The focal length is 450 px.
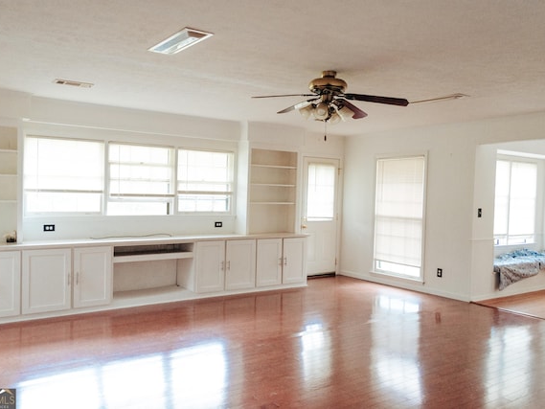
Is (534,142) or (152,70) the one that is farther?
(534,142)

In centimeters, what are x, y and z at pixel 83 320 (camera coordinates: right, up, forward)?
(-208, -128, 490)

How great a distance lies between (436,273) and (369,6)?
16.4ft

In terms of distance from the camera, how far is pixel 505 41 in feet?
9.96

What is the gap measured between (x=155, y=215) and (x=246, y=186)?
142 centimetres

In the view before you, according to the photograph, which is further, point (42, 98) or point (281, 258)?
point (281, 258)

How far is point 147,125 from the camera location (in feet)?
19.5

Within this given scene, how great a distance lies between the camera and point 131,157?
19.8 feet

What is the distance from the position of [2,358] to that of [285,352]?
241cm

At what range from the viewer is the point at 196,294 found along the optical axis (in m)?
6.02

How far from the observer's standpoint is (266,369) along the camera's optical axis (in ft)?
12.0

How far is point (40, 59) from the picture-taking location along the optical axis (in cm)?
366

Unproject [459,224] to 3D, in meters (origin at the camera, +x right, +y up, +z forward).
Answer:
(2.62, -0.28, 6.36)

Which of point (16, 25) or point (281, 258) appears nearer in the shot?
point (16, 25)

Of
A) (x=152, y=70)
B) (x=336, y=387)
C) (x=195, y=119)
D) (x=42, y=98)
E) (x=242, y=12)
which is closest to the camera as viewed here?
(x=242, y=12)

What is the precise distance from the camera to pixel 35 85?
15.0 feet

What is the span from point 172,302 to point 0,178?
2.53 m

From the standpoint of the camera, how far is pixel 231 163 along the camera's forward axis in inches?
273

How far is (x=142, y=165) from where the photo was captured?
612 centimetres

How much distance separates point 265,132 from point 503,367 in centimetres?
436

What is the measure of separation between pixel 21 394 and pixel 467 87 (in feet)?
14.8

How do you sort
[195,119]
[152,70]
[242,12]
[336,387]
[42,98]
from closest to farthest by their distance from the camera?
[242,12] → [336,387] → [152,70] → [42,98] → [195,119]

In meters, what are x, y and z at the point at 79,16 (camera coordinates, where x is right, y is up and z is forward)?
(-1.19, 1.15, 2.72)
